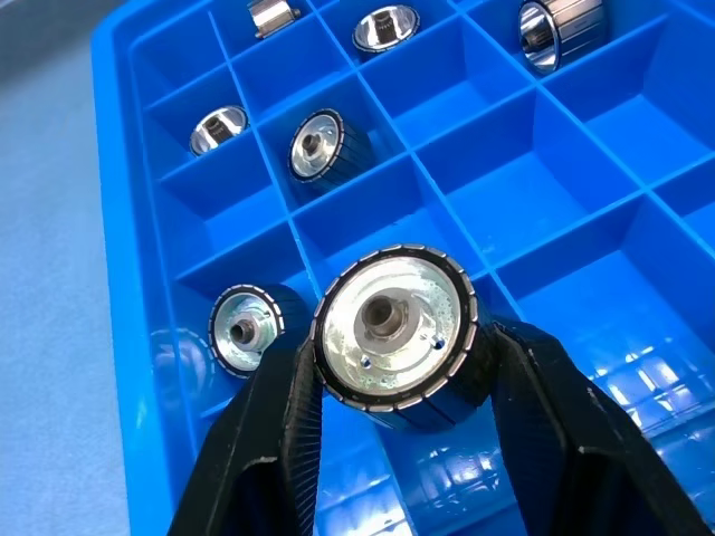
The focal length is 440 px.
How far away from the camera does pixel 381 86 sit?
192mm

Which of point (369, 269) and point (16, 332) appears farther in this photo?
point (16, 332)

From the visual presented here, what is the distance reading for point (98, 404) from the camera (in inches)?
7.74

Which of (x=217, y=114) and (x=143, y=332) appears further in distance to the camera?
(x=217, y=114)

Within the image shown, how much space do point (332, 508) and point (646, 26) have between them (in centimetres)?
18.9

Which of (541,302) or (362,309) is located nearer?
(362,309)

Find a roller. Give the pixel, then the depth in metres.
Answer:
(393, 336), 0.095 metres

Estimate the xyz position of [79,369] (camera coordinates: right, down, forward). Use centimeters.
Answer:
(-13.3, 4.5, 20.9)

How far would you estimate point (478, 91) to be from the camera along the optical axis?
19.7cm

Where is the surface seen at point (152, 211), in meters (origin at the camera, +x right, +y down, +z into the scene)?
(-0.078, -0.024, 0.167)

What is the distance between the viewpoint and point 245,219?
0.207 m

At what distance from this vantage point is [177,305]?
0.495ft

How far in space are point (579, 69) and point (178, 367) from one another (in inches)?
6.57

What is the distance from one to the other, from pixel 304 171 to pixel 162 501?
0.126 m

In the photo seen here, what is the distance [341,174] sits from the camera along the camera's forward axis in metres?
0.179

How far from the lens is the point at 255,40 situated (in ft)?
0.759

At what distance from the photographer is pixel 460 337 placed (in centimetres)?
8.9

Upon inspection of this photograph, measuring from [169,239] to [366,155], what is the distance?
8.6 cm
